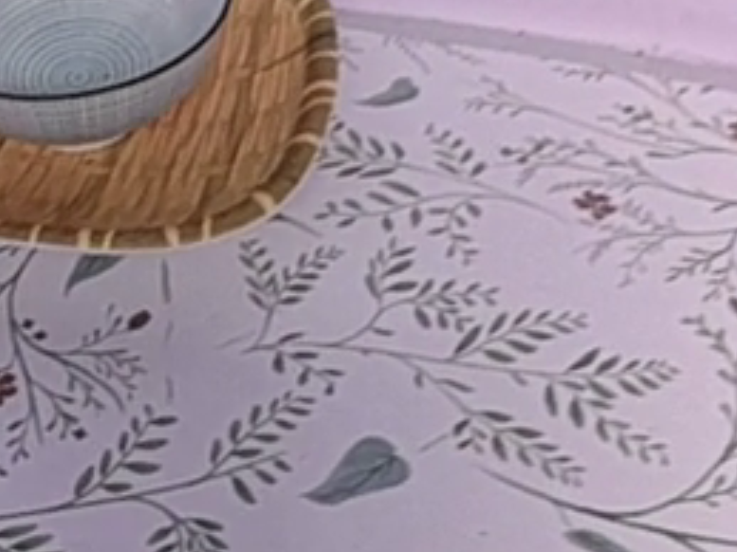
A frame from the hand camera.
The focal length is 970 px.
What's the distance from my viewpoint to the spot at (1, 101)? 27.5 cm
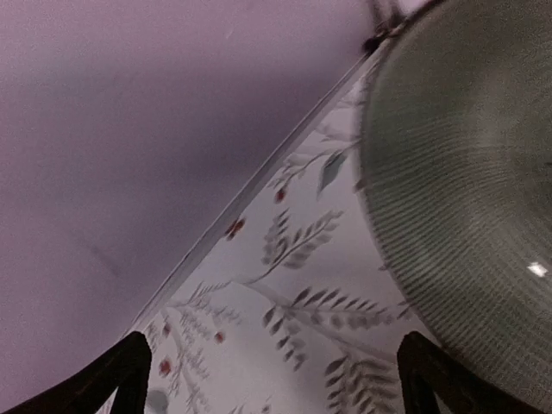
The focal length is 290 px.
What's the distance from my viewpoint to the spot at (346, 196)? 15.7 cm
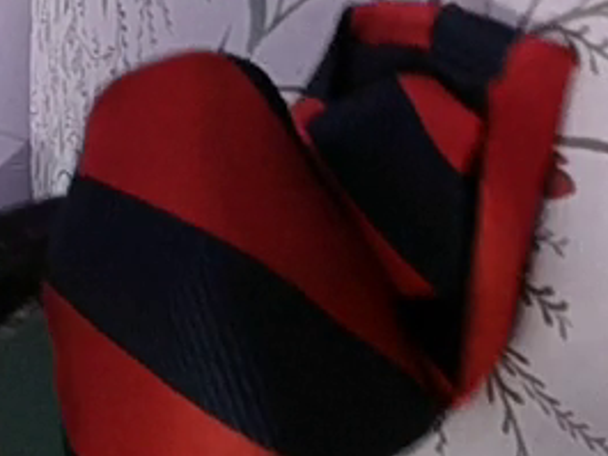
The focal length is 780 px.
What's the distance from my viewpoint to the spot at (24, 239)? 12.5 cm
